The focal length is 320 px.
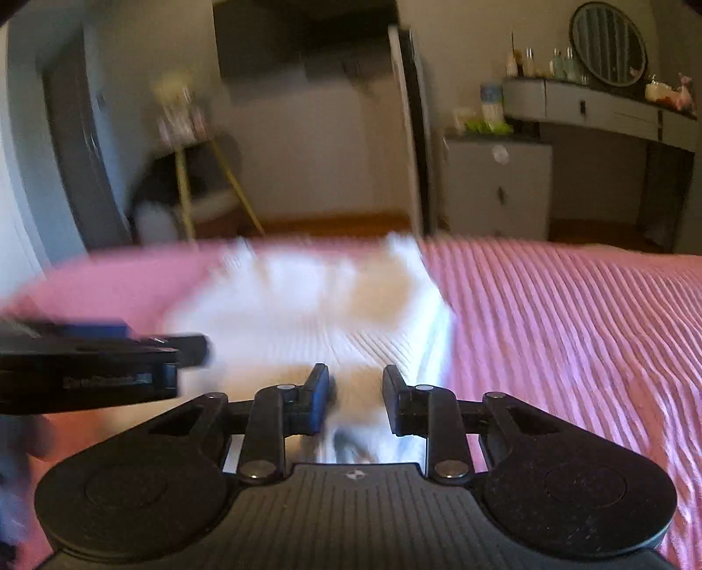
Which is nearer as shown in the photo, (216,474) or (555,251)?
(216,474)

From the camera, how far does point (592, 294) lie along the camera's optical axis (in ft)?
0.860

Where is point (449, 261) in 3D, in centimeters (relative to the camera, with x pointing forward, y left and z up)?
(34.0, -9.9, 4.5)

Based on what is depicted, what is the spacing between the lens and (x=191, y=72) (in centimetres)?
125.5

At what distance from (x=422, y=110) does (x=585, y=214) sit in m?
1.000

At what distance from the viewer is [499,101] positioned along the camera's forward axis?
3.661 feet

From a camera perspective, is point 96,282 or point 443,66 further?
point 443,66

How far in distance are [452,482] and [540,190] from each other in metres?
1.262

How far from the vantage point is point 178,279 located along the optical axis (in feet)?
1.160

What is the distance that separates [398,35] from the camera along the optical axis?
0.958 metres

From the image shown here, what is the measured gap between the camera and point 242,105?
4.885 ft

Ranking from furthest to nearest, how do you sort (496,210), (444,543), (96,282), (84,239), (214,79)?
(84,239)
(214,79)
(496,210)
(96,282)
(444,543)

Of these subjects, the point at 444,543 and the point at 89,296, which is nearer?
the point at 444,543

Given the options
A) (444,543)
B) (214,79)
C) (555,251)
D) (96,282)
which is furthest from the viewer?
(214,79)

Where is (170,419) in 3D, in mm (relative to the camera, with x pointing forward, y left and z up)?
(73, 50, -31)

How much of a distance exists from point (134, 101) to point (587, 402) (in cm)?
254.3

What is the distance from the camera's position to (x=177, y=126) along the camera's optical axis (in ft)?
4.298

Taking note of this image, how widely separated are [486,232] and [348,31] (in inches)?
43.90

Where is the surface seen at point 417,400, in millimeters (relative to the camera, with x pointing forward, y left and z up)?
(98, -19, -31)

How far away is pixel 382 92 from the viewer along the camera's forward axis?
1.346 metres

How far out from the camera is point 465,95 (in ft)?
3.879

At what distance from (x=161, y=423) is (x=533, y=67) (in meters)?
1.588

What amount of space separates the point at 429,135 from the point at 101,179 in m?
2.429
